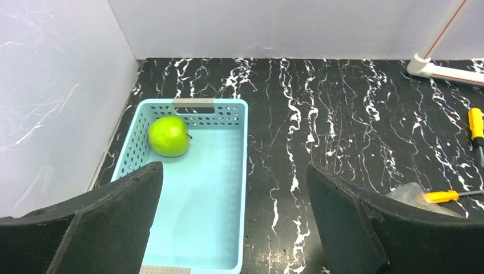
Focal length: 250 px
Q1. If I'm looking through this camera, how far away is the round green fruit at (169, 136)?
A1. 45 centimetres

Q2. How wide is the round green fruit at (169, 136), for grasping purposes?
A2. 7 centimetres

